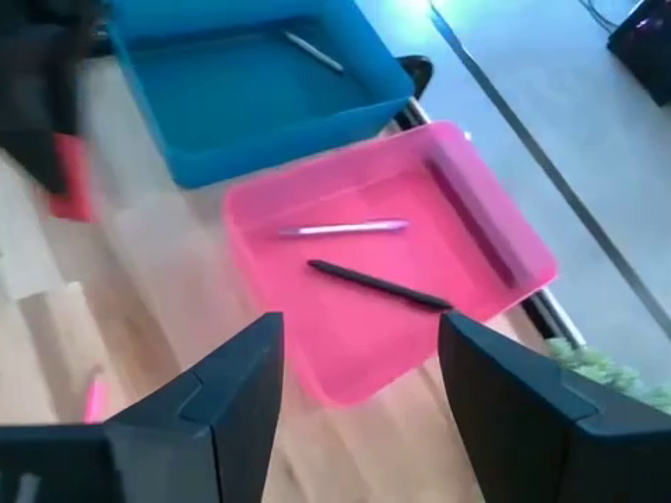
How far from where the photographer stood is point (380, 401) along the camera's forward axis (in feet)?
1.262

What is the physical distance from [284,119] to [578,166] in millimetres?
1826

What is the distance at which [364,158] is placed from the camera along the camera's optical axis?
438 mm

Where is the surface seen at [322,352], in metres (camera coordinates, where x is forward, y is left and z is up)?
(0.388, 0.012, -0.087)

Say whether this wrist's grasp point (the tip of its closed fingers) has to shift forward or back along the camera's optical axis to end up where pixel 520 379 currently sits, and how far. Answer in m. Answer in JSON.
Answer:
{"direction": "back", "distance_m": 0.038}

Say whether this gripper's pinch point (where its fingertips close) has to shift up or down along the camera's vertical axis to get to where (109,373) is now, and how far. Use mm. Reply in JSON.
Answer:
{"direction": "down", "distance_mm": 72}

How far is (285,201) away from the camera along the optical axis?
0.429 metres

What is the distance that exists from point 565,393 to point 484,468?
26 mm

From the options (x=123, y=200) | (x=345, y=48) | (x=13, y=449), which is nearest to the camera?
(x=13, y=449)

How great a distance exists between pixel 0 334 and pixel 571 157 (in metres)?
2.106

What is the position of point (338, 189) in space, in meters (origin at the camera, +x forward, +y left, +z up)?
(0.461, -0.003, 0.063)

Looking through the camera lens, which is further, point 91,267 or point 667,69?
point 667,69

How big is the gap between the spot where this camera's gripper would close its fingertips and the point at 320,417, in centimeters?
28.1

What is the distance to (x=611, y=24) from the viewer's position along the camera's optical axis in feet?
8.431

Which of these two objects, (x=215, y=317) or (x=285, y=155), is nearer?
(x=215, y=317)

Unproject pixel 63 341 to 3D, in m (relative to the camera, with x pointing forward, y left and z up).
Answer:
(0.331, 0.203, -0.067)

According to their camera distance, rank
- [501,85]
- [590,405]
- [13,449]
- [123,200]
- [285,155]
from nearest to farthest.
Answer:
[13,449] → [590,405] → [123,200] → [285,155] → [501,85]

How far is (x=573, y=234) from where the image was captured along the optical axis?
1751 mm

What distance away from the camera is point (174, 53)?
1.565 ft

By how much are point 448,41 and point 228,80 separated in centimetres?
187.7

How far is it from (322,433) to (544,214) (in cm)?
163.2

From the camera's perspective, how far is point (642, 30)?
2309mm

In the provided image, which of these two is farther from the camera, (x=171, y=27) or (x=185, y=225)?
(x=171, y=27)

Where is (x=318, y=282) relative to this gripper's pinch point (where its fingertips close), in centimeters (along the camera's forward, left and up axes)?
(30.5, 2.4, -1.0)

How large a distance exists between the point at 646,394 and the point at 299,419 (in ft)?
0.814

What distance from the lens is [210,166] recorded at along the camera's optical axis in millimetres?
400

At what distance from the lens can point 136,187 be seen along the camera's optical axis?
1.314 feet
